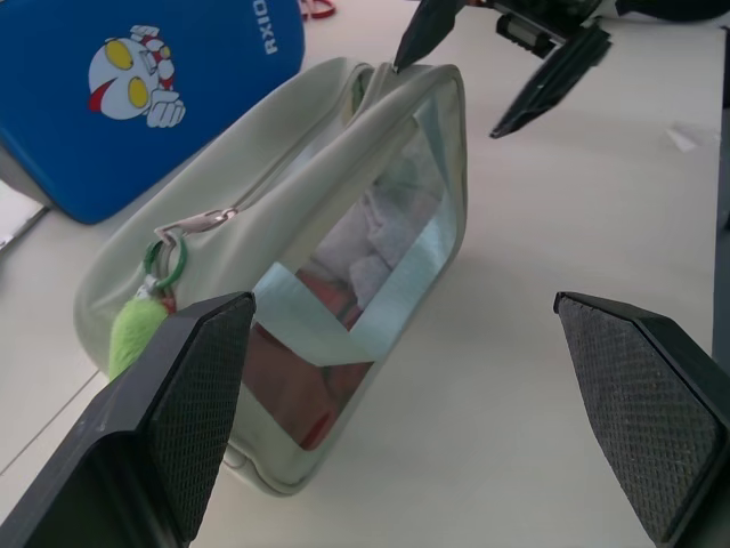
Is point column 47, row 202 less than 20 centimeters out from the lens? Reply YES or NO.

NO

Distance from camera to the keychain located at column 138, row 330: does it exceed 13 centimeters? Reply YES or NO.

YES

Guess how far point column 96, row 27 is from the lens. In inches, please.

It's about 14.1 inches away.

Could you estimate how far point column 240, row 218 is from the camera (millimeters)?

Somewhere near 185 millimeters.

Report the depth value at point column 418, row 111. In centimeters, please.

Looks like 24.4 centimeters.

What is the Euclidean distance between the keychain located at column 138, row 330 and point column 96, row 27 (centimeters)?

It comes to 32.5 centimeters.

